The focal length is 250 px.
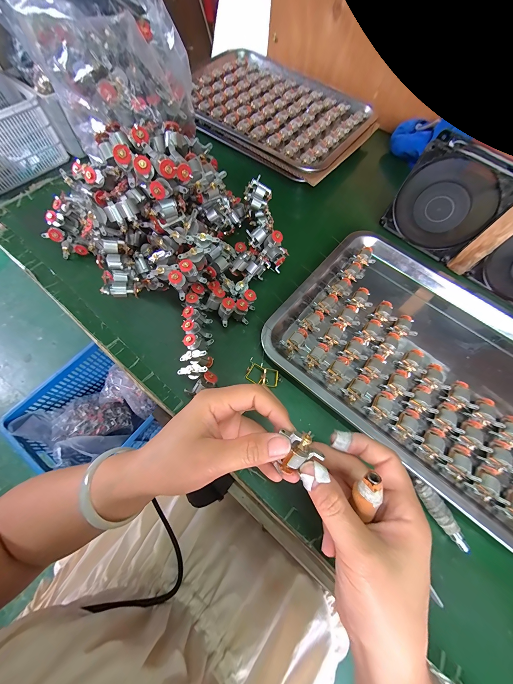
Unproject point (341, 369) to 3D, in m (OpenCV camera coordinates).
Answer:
(0.097, 0.031, 0.282)

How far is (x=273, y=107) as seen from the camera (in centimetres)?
45.2

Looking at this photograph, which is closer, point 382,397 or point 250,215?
point 382,397

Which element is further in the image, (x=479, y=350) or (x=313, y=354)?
(x=479, y=350)

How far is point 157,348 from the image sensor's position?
0.288 meters

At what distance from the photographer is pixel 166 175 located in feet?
0.720

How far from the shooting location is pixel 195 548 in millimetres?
338

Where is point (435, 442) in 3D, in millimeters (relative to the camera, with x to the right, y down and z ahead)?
(185, 104, 256)

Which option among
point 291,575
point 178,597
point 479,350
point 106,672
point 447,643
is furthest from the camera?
point 479,350

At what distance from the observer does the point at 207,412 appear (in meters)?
0.176

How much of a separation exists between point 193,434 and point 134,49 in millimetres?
330

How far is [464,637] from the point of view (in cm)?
20.5

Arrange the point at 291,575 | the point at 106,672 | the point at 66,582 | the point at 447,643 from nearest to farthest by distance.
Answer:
1. the point at 106,672
2. the point at 447,643
3. the point at 66,582
4. the point at 291,575

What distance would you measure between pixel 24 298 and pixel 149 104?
1.357 meters

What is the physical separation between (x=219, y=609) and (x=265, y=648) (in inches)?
3.11

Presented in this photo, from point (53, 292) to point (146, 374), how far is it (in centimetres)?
17.1

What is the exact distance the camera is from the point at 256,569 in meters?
0.357

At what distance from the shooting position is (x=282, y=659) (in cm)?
29.8

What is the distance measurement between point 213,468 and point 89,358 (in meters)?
0.878

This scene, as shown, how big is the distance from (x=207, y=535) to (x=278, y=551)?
136 millimetres

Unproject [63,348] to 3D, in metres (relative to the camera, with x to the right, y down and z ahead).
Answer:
(-0.813, 0.028, 1.042)

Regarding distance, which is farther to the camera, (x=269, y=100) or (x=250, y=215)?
(x=269, y=100)

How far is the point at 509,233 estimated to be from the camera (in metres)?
0.300
